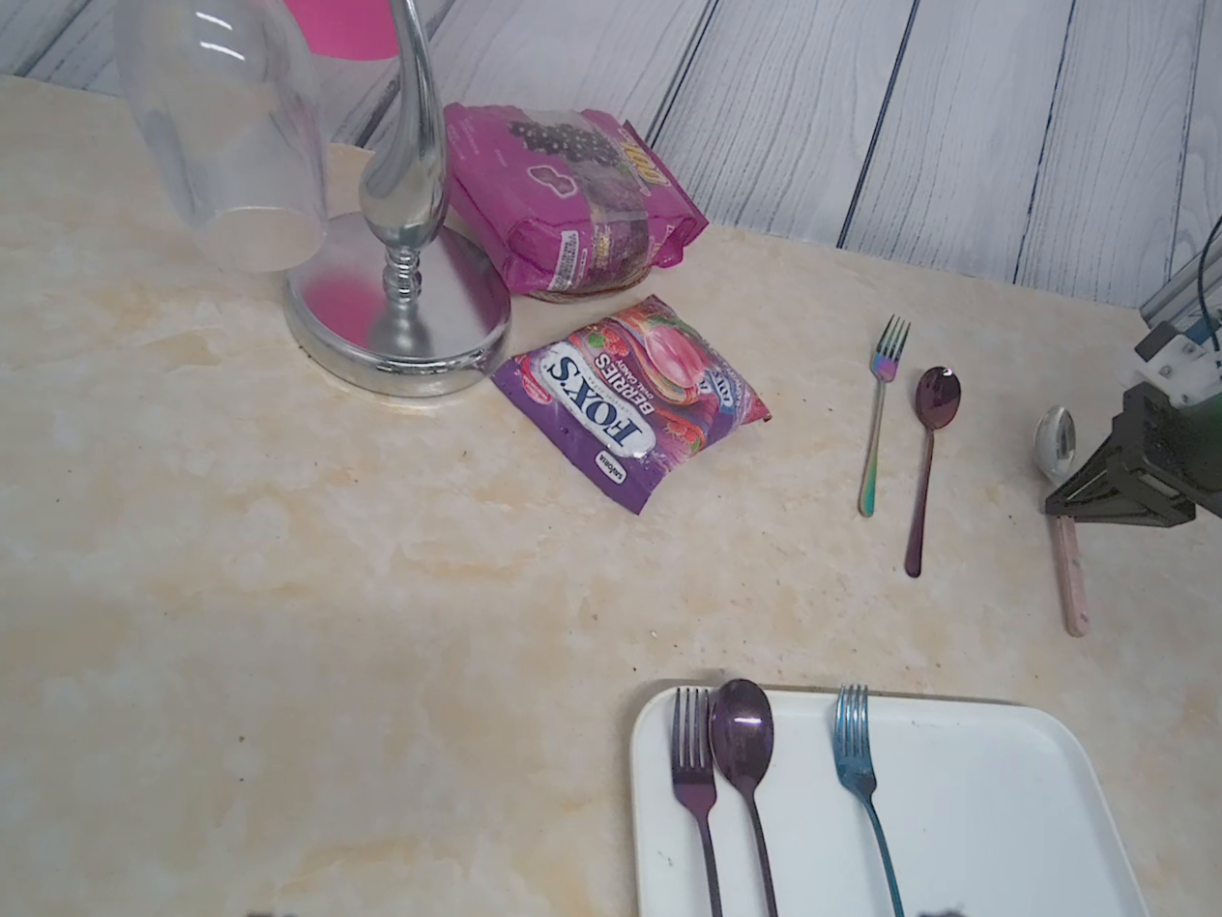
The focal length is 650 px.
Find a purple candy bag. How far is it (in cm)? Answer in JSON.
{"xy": [572, 201], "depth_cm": 42.0}
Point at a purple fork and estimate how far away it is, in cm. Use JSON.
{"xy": [694, 785], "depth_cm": 32.7}
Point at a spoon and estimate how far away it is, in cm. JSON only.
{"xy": [740, 705], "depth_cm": 33.8}
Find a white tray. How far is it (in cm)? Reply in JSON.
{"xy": [991, 802], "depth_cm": 37.9}
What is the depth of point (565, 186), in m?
0.42
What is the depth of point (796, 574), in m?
0.42
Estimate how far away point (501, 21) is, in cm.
48.8
